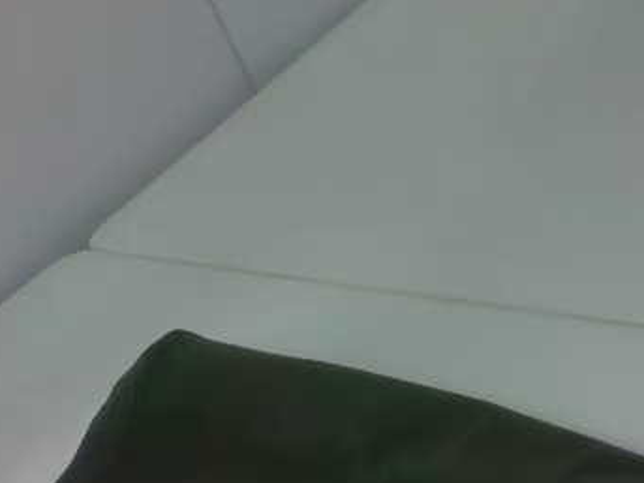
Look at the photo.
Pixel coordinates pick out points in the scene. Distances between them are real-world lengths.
<question>Please compute the straight-line distance between pixel 76,85 and pixel 620,140. Tell me briefly.</question>
<answer>About 47.6 centimeters, straight-line.</answer>
<question>What's the camera depth reading for pixel 337,15? Tell me briefly.</question>
<answer>Around 112.7 centimeters.</answer>
<question>Give me the range from the camera to pixel 299,418. Tell me briefly.</question>
<answer>It's 57.0 centimeters away.</answer>
<question>Depth of pixel 76,85 minus depth of pixel 66,436? Tell me briefly.</question>
<answer>27.7 centimeters, approximately.</answer>
<question>Where along the depth axis is pixel 620,140, counting from the camera? Tell me briefly.</question>
<answer>67.4 centimeters, roughly.</answer>
<question>which one closer to camera, pixel 385,425 or pixel 528,140? Tell me briefly.</question>
<answer>It's pixel 385,425.</answer>
